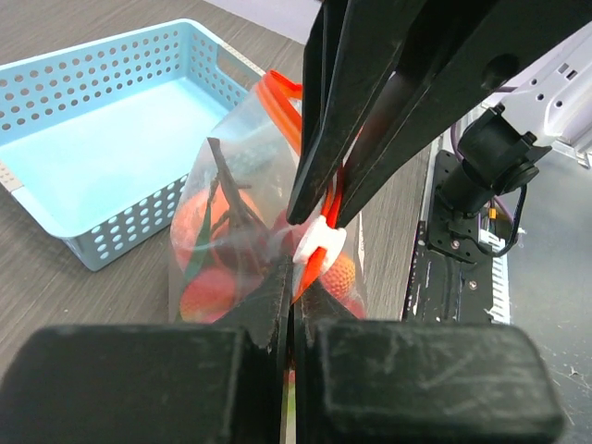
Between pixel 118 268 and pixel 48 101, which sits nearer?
pixel 118 268

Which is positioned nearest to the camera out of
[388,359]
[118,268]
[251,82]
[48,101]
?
[388,359]

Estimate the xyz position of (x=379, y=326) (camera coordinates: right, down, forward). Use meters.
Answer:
(0.008, 0.010, 0.035)

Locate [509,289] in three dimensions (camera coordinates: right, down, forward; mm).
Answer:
(272, 83, 459)

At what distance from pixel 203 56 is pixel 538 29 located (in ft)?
1.57

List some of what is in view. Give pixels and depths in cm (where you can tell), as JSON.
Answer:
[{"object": "orange-red zipper", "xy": [282, 106]}, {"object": "white slider", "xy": [319, 242], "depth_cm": 12.8}]

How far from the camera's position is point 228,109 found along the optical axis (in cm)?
50.9

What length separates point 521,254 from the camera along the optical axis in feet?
1.64

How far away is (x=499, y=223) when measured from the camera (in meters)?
0.53

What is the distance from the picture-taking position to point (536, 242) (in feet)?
1.71

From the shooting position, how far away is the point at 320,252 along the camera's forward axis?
0.417 feet

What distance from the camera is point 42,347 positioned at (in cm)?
3.3

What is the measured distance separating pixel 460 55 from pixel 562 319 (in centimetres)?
49.3

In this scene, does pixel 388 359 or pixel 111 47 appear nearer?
pixel 388 359

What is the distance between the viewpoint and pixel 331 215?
0.13 meters

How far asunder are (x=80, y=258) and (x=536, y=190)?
2.162 ft

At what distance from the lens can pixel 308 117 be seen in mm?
138

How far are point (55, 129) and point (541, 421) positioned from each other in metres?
0.51
